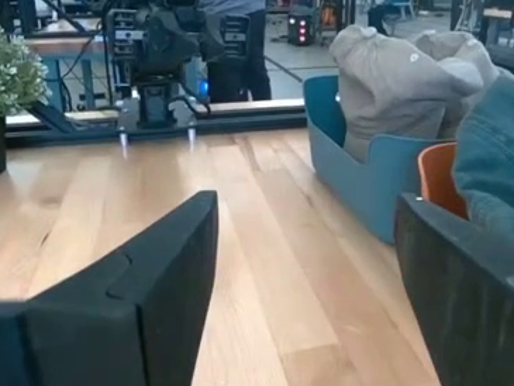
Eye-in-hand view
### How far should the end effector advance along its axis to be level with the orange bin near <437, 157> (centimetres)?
Approximately 24.6 cm.

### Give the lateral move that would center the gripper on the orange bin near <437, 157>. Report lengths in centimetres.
My estimate is 12.7 cm right.

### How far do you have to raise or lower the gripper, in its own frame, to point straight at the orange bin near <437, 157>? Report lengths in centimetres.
You'd move 8.1 cm down.

